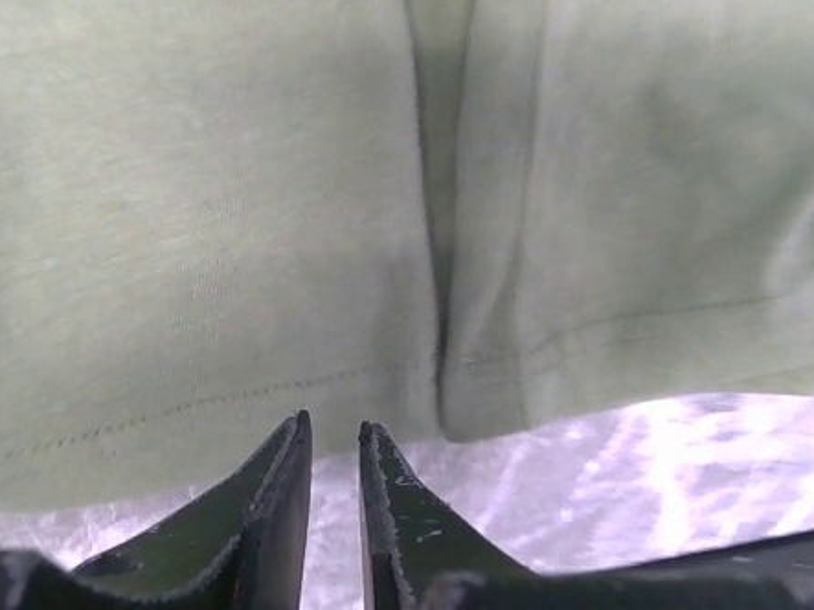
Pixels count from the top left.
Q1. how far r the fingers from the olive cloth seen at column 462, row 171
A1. The gap is 65 millimeters.

